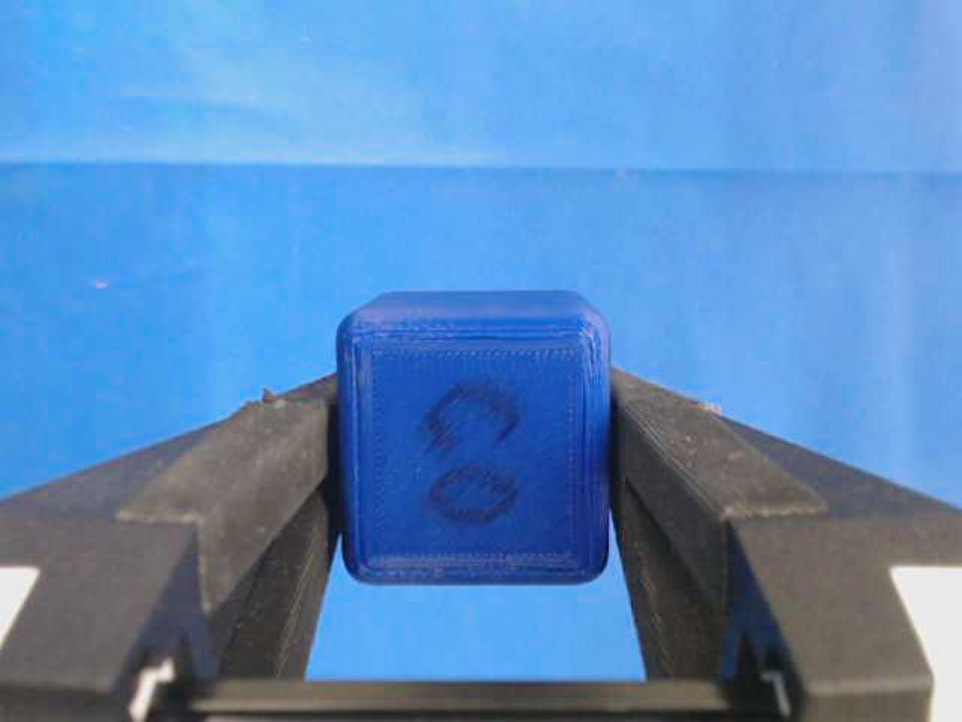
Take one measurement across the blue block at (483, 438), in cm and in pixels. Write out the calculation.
Physical size ~ 3.7 cm
Endpoints: (340, 438), (608, 438)
Size in the image = 608 - 340 = 268 px
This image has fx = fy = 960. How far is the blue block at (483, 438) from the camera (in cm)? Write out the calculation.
Distance from the camera = focal length * physical size / size in the image = 960 * 3.7 / 268 = 13.3 cm
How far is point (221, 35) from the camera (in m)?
0.303
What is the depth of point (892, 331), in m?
0.308
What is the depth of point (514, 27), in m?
0.303
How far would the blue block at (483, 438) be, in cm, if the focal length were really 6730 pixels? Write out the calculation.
Distance from the camera = focal length * physical size / size in the image = 6730 * 3.7 / 268 = 92.9 cm
